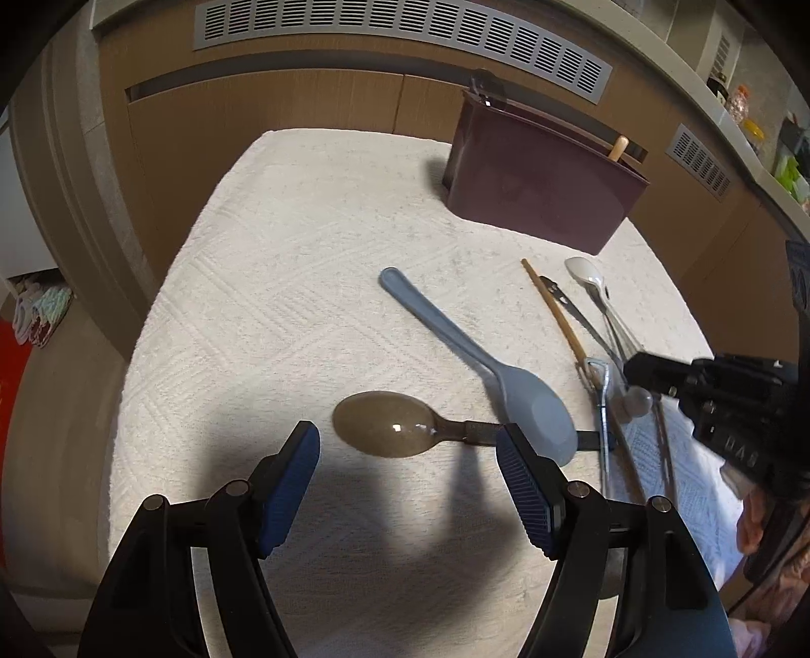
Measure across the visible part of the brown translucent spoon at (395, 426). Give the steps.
Physical size ≈ 7.3 cm
Edges: (333, 412), (480, 446)
Size in pixels = √((480 - 333)² + (446 - 412)²) = 151 px
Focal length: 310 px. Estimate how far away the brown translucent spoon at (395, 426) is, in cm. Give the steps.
Distance from the camera = focal length · physical size / size in pixels = 310 · 7.3 / 151 = 15.0 cm
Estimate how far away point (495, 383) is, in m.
0.168
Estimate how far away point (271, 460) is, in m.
0.086
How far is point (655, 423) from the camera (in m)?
0.173
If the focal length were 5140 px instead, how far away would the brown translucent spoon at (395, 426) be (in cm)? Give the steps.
Distance from the camera = focal length · physical size / size in pixels = 5140 · 7.3 / 151 = 248.5 cm
